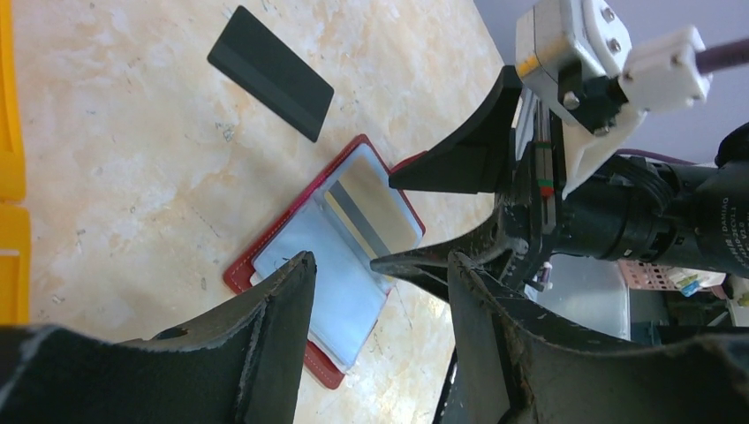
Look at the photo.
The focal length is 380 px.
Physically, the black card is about 0.083 m in length.
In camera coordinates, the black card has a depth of 0.245 m.
